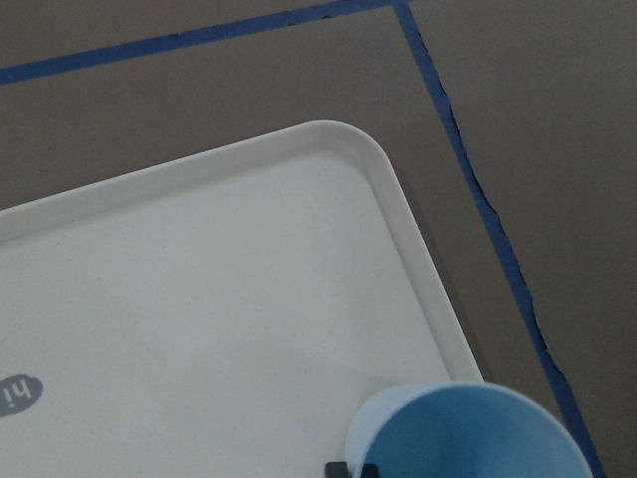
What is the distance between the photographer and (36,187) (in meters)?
0.230

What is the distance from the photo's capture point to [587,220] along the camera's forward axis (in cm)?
26.3

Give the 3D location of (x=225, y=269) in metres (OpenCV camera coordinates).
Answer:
(-0.046, 0.014, 0.230)

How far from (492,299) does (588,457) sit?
9.1 cm

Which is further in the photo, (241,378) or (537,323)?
(537,323)

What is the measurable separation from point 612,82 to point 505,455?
236 millimetres

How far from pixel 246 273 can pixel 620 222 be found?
21.4cm

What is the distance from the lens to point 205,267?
22.9cm

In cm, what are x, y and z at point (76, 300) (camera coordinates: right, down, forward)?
(-11.4, 2.8, 21.8)

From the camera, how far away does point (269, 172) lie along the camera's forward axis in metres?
0.245

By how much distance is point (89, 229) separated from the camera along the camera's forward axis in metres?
0.226

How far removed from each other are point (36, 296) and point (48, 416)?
0.180ft

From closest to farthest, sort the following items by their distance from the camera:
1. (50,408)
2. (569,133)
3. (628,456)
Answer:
(50,408)
(628,456)
(569,133)

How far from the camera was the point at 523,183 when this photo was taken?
0.866ft

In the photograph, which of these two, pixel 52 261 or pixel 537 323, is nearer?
pixel 52 261

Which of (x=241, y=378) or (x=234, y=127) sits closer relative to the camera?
(x=241, y=378)

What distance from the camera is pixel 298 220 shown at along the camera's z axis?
24.0cm

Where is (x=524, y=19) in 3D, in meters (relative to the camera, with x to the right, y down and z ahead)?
(0.130, -0.141, 0.292)

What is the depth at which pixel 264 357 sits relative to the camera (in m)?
0.223

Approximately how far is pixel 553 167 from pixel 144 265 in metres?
0.232

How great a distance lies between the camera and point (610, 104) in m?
0.285

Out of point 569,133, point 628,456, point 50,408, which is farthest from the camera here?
point 569,133

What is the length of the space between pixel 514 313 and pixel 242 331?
14.2 cm
